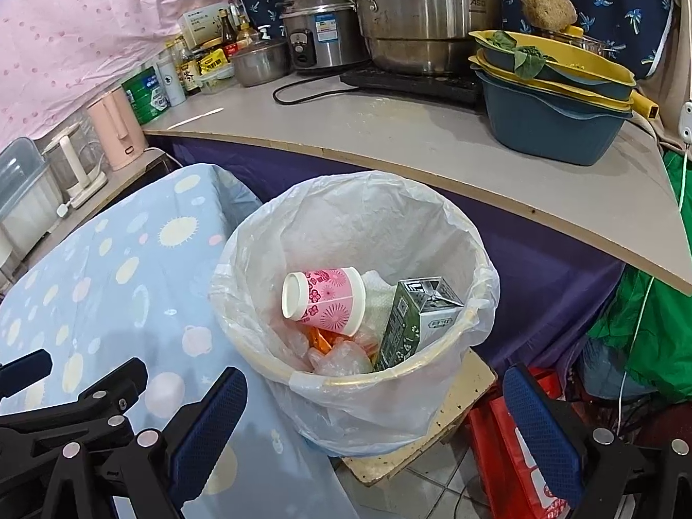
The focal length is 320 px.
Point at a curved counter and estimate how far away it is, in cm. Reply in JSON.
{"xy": [426, 142], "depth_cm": 38.8}
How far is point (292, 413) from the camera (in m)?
0.247
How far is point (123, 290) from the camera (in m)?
0.318
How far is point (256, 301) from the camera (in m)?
0.304
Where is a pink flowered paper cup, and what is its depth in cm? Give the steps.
Pixel: (325, 300)
Edges: (281, 302), (365, 302)
Size in the image = 365 - 281 = 84 px
Actual size ≈ 9.5 cm
Distance = focal length × actual size / size in the image = 320 × 9.5 / 84 = 36.2 cm
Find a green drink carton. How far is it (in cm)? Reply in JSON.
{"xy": [415, 319], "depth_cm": 25.0}
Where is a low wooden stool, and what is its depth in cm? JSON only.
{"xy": [426, 446], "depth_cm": 43.0}
